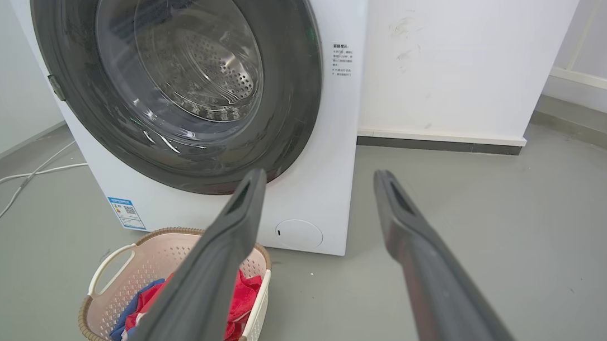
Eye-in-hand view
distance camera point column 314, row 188 57cm.
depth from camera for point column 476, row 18 83cm.
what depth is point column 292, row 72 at 40cm.
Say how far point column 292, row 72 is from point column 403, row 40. 68cm.
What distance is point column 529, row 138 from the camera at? 117cm.
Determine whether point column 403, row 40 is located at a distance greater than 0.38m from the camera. Yes.
